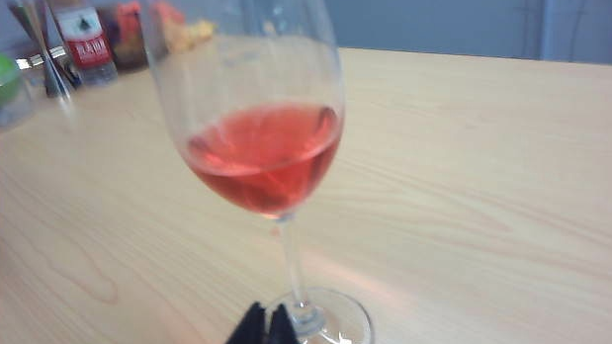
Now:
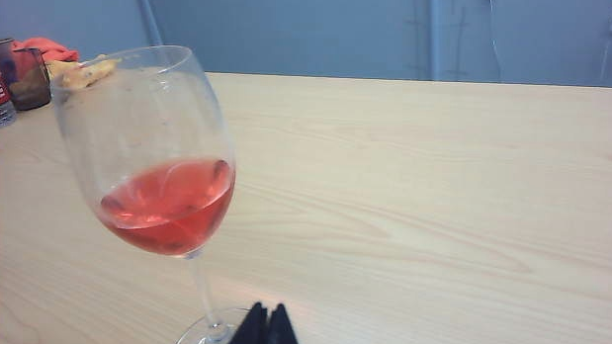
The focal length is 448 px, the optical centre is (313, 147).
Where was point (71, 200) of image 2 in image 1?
[161, 158]
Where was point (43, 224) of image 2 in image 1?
[132, 179]
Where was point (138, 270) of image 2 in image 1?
[222, 234]
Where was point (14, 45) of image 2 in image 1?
[120, 10]
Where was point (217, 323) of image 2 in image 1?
[303, 303]
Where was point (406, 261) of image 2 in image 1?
[535, 262]
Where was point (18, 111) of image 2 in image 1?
[120, 73]
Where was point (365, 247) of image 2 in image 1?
[480, 240]
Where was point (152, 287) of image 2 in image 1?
[235, 254]
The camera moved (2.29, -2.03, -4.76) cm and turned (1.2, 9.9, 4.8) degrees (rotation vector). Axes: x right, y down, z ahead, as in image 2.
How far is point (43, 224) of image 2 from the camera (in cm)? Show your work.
Same point in image 1: (132, 179)
Lens distortion: small
With the camera's turn undone = (132, 179) rotated by (-1.2, -9.9, -4.8) degrees = (38, 212)
Shift in y = 212 - 224 = -12 px
Pixels from centre = 212 - 147 = 65 px
Depth = (focal length * move down - pixels from centre * move ahead) / shift = (448 * (-2.03) - 65 * (-4.76)) / (-12) = (-909.44 - (-309.4)) / (-12) = -600.04 / (-12) = 50.0 cm
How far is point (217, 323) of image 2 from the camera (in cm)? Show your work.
Same point in image 1: (303, 303)
Lens distortion: small
With the camera's turn undone = (303, 303) rotated by (-1.2, -9.9, -4.8) degrees = (238, 320)
Shift in x = 238 - 217 = 21 px
Pixels from centre = 238 - 313 = -75 px
Depth = (focal length * move right - pixels from centre * move ahead) / shift = (448 * 2.29 - (-75) * (-4.76)) / 21 = (1025.92 - 357) / 21 = 668.92 / 21 = 31.9 cm
